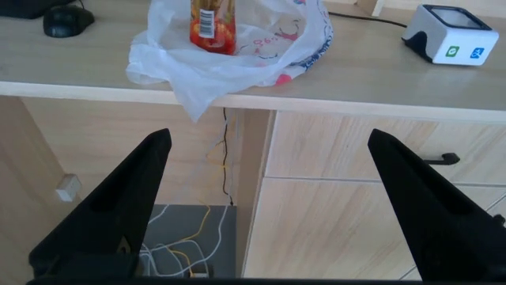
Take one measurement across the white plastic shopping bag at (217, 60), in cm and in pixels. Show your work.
Physical span ~ 24.5 cm
Edges: (130, 60), (316, 60)
Span in the image = 316 - 130 = 186 px
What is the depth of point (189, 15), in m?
0.377
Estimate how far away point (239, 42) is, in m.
0.415
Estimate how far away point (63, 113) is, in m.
0.898
